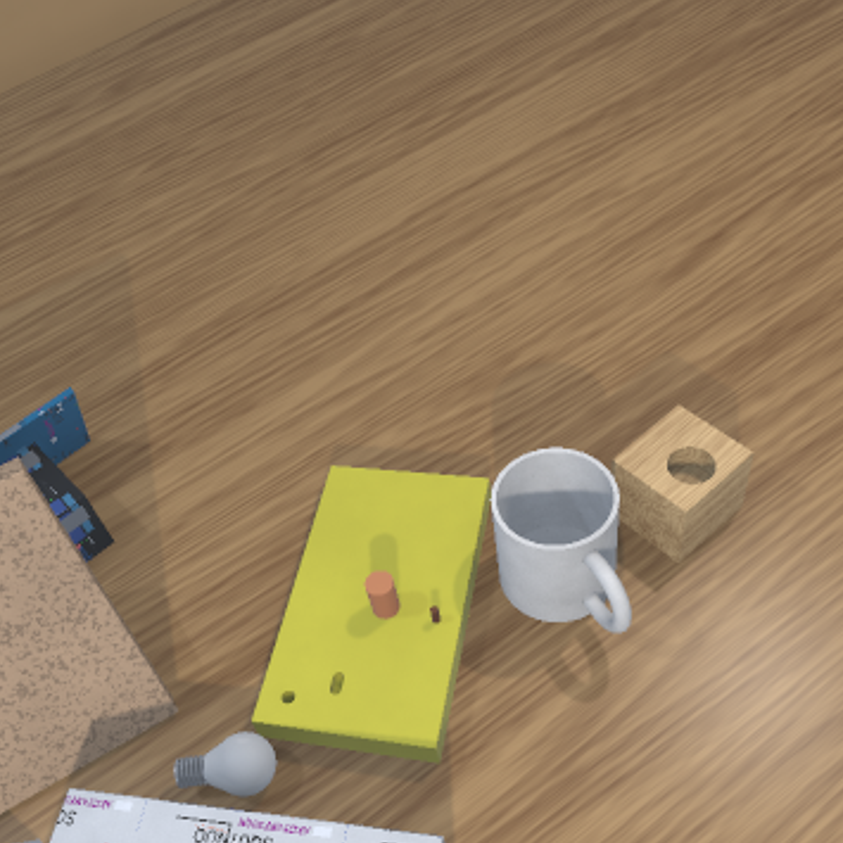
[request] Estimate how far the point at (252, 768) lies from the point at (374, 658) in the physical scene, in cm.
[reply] 9.3
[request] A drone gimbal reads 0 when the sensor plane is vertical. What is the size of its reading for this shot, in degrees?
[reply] 48
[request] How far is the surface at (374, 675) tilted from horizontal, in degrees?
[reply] 0
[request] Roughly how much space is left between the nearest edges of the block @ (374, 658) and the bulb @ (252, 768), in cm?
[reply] 0.6
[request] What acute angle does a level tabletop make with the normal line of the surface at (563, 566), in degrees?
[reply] 0
